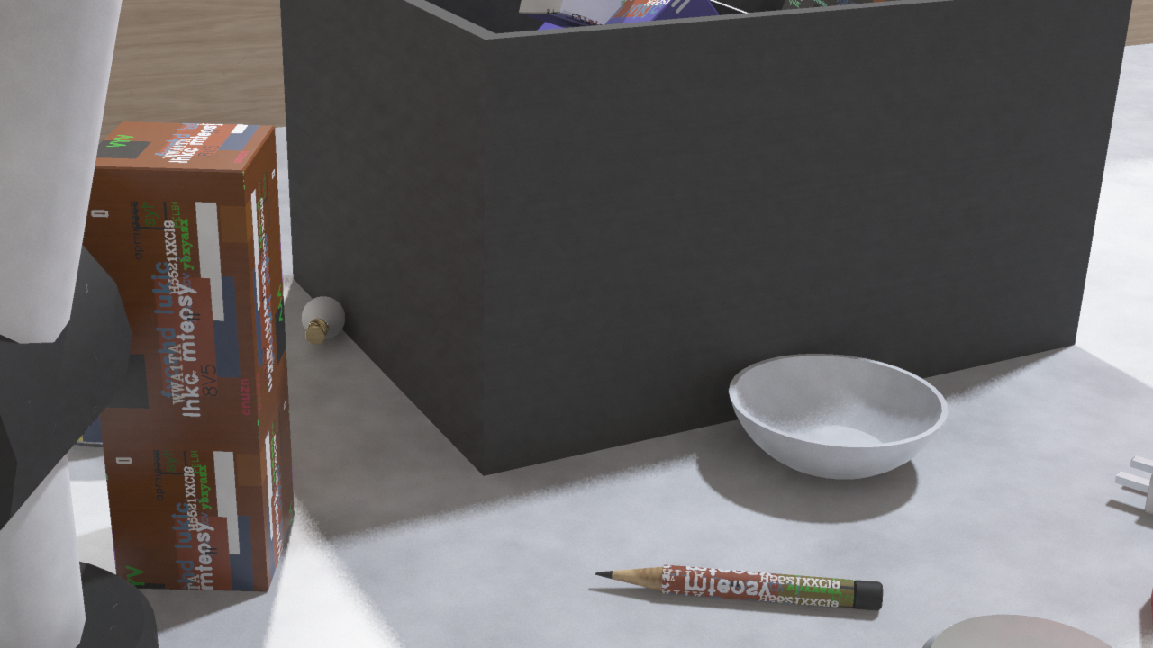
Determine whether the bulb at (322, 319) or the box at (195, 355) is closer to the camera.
the box
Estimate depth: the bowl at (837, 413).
32.5 inches
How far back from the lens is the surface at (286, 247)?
41.9 inches
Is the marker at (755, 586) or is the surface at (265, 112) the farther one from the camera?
the surface at (265, 112)
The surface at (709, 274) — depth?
31.0 inches
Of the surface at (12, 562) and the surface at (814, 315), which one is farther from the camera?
the surface at (814, 315)
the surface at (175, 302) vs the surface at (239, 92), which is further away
the surface at (239, 92)
